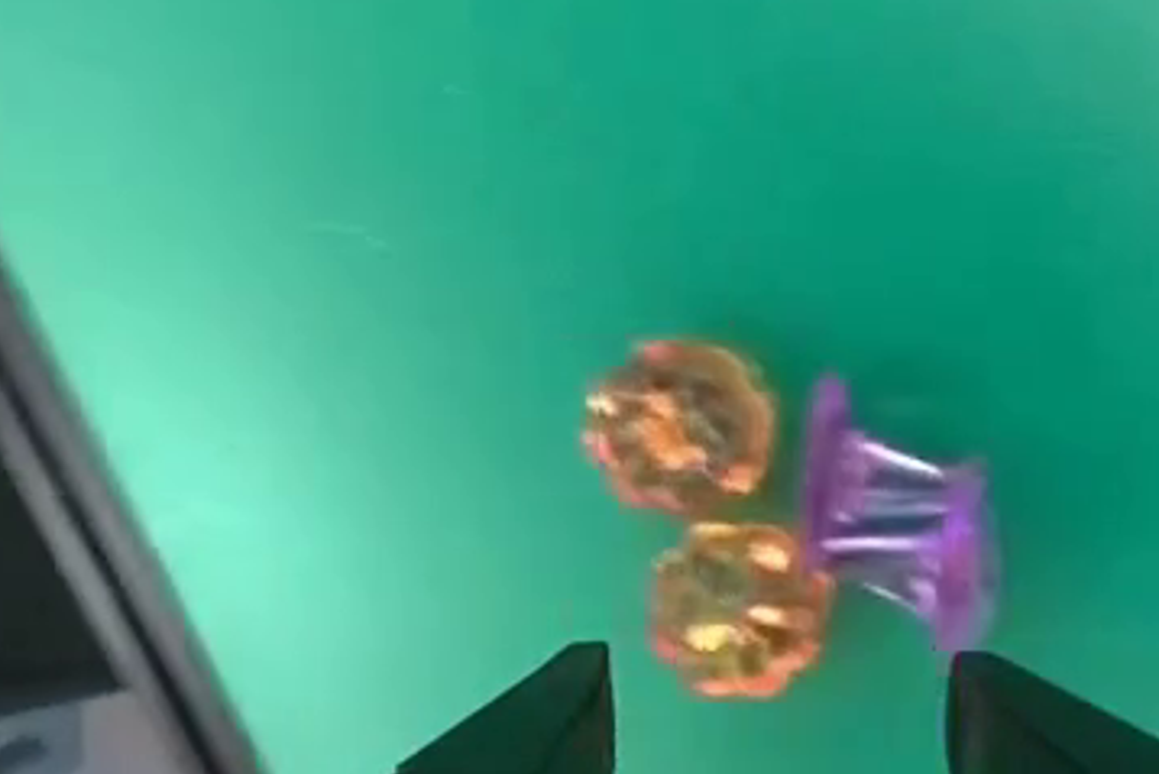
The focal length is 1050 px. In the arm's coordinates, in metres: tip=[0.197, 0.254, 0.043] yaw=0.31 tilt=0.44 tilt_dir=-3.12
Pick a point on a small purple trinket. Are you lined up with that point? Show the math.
Small purple trinket: pixel (895, 513)
Going straight down, the gripper lands at: (835, 642)
Offset right in the picture ≈ 0.006 m
Offset up in the picture ≈ 0.016 m
Picture right, in the arm's axes = (cos(yaw), sin(yaw)) = (cos(0.31), sin(0.31)) = (0.952, 0.305)
Picture up, in the arm's axes = (-sin(yaw), cos(yaw)) = (-0.305, 0.952)
Move = offset right × picture right + offset up × picture up = 0.006 × (0.952, 0.305) + 0.016 × (-0.305, 0.952) = (0.001, 0.017) m
Target = tip + move = (0.197, 0.254) + (0.001, 0.017) = (0.198, 0.271) m
Distance to move = √(0.001² + 0.017²) = 0.017 m
Lined up (within 0.02 m)? 0.017 < 0.02, so yes
